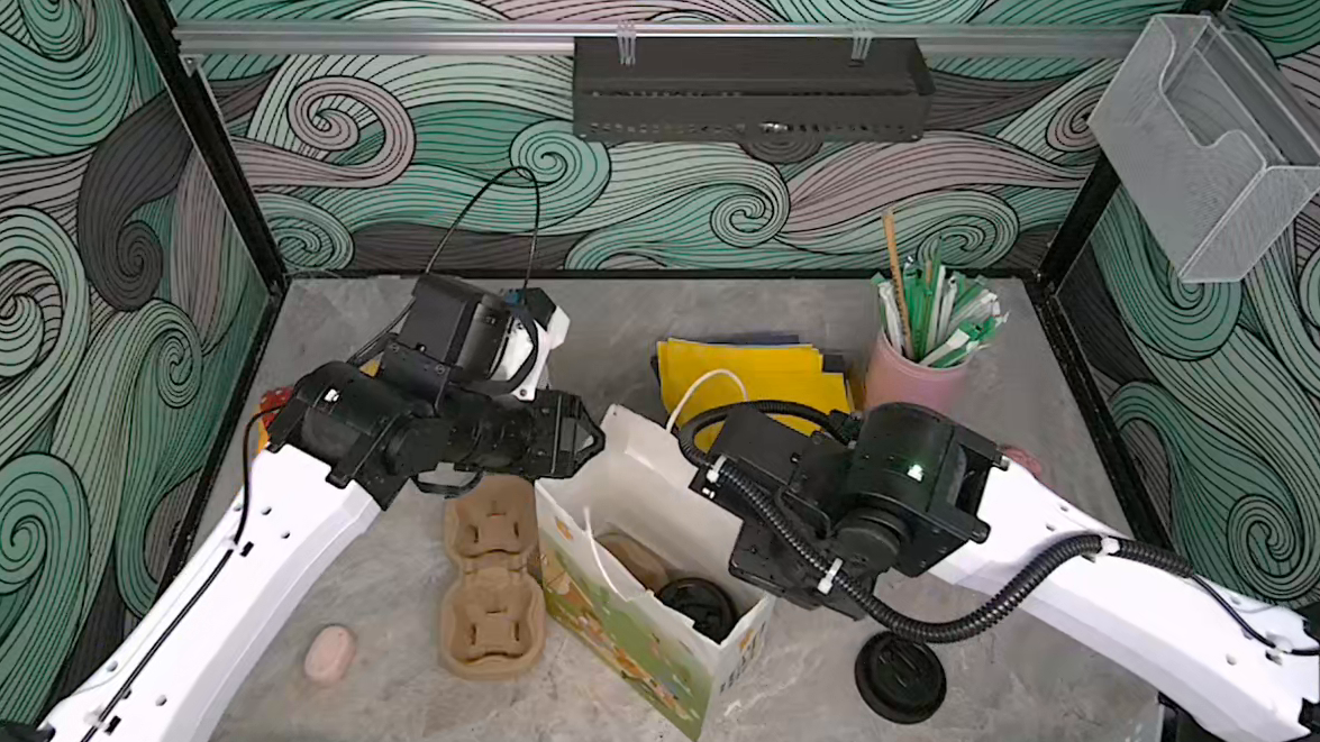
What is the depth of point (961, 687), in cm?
84.8
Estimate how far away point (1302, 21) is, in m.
0.821
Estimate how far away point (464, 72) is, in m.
1.027
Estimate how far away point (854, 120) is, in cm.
93.5
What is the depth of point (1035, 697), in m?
0.843
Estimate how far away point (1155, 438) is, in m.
1.046
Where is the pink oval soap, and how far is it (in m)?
(329, 652), 0.848 m
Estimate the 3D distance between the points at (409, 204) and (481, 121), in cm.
17.4
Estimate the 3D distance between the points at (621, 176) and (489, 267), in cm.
25.8
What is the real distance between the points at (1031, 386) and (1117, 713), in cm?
42.4
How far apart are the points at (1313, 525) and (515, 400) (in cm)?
80.2
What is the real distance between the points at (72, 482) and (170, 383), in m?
0.196
